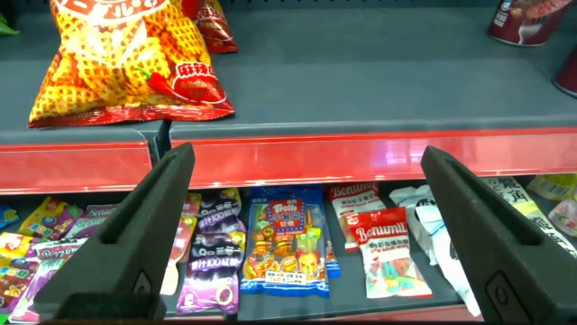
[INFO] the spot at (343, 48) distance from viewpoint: 0.325 m.
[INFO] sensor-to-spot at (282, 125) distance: 0.225 m.
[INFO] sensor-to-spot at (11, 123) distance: 0.223 m.
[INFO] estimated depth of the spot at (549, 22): 0.314 m.
